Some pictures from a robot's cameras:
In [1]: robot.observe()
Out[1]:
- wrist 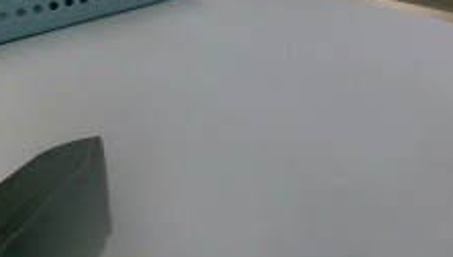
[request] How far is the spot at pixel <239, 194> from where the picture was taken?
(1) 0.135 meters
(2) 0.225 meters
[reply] (2)
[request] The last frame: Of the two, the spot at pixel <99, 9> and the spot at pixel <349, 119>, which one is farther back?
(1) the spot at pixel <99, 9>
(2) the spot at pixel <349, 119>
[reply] (1)
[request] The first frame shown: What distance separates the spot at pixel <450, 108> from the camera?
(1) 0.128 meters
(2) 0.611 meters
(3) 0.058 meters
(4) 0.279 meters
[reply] (4)
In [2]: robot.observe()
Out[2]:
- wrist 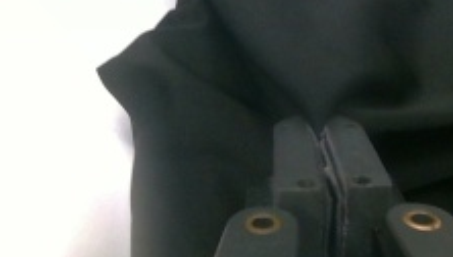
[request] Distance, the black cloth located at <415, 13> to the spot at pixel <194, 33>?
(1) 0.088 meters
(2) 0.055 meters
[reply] (1)
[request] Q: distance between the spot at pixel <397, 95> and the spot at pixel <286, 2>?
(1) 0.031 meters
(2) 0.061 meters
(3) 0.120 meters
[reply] (2)
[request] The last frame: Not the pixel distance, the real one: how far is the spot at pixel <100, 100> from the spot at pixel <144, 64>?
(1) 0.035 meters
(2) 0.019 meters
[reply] (1)
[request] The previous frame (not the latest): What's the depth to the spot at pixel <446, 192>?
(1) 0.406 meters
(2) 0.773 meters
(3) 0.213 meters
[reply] (3)
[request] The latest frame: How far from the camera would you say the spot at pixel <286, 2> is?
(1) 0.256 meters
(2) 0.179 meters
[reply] (2)
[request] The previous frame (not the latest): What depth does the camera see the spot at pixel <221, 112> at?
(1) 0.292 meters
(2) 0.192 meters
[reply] (1)
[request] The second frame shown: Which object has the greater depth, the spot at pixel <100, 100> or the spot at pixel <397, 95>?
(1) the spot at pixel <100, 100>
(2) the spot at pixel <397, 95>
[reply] (1)
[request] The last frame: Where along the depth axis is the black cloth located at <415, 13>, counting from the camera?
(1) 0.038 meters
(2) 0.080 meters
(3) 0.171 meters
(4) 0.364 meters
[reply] (3)
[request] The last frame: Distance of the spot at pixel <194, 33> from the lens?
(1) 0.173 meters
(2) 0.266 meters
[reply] (1)
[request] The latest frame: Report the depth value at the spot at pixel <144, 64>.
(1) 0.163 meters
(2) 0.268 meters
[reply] (1)
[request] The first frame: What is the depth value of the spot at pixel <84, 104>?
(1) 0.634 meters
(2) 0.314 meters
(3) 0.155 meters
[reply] (2)
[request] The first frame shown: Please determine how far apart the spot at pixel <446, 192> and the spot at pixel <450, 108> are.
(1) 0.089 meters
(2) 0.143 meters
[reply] (1)
